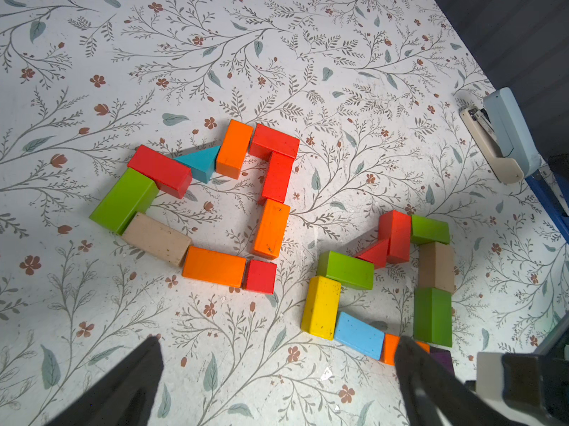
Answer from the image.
[request] The gripper needs to line up with the painted wooden building blocks located at <212, 265>; what side-to-side move does that take? Answer in cm.
[reply] 6.5 cm to the left, roughly.
[request] What's the forward offset of the painted wooden building blocks located at <212, 265> from the fingertips along the tool axis? Answer in cm.
[reply] Looks like 13.1 cm.
